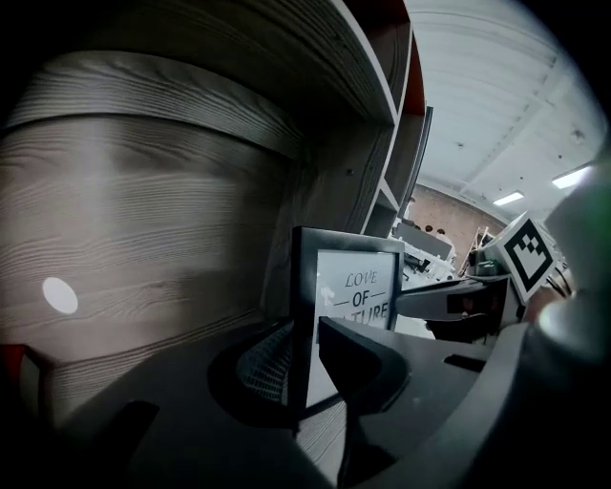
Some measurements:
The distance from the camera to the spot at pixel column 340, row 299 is 118 millimeters.
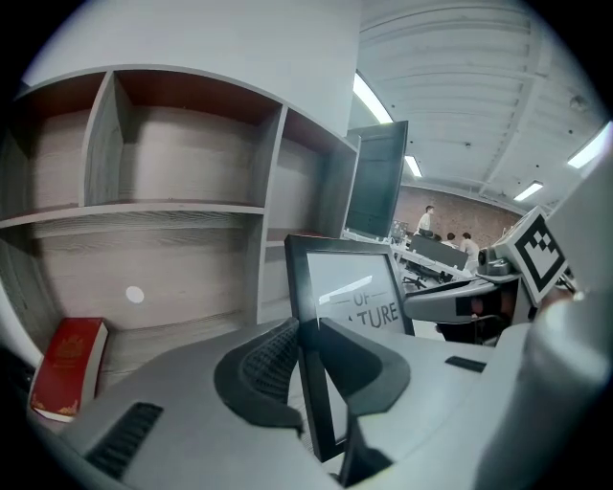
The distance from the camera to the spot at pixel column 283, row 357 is 83 millimeters.
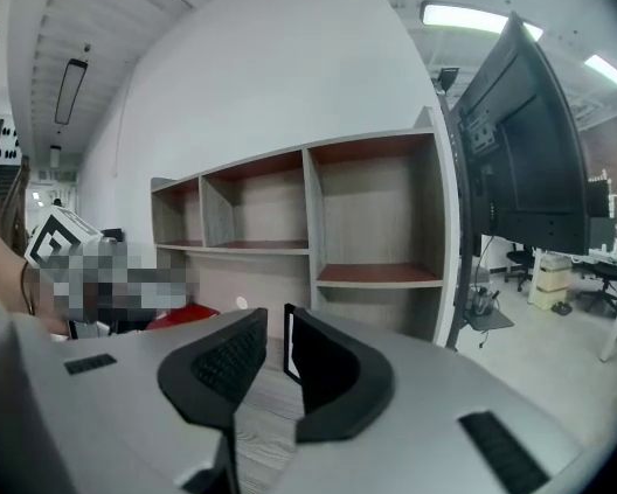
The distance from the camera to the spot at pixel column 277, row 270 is 531 millimeters.
